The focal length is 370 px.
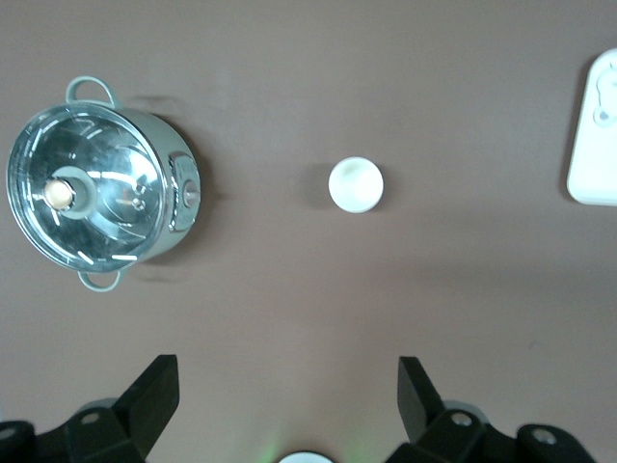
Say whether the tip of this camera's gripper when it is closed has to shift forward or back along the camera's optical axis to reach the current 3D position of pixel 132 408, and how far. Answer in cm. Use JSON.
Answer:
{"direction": "back", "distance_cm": 5.0}

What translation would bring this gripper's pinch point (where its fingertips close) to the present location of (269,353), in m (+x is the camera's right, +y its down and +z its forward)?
(-0.068, 0.156, 0.527)

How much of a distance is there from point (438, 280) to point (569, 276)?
0.21 meters

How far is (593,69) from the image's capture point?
1.792ft

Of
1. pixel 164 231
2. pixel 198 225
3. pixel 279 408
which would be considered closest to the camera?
pixel 164 231

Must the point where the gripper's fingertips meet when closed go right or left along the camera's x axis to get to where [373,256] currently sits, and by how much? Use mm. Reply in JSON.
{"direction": "right", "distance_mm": 116}

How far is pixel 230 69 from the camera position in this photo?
23.77 inches

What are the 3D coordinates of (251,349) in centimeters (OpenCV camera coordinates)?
(-11.2, 21.2, 69.4)

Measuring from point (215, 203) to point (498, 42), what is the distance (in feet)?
1.69

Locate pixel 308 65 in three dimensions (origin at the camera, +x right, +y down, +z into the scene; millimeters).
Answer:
(-4, -271, 590)

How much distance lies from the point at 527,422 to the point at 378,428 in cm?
26.7

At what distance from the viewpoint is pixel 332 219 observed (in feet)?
2.08

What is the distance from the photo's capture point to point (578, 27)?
54.3cm

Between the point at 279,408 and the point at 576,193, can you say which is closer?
the point at 576,193

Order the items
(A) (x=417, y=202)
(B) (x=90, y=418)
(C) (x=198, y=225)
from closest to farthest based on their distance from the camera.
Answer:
(B) (x=90, y=418) < (A) (x=417, y=202) < (C) (x=198, y=225)

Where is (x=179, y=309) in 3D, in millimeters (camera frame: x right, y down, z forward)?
(-245, 136, 693)

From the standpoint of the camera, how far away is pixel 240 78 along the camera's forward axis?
605mm

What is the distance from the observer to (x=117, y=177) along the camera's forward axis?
1.898 feet

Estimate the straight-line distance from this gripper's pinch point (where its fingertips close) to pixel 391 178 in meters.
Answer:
0.49

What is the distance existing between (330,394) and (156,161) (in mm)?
502

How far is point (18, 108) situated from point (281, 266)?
0.54 m

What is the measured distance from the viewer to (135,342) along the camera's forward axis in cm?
71.7

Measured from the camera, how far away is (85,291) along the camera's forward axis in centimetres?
70.6

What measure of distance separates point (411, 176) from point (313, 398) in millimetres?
443

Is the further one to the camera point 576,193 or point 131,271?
point 131,271

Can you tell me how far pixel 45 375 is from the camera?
0.75 m

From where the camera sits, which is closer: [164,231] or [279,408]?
[164,231]
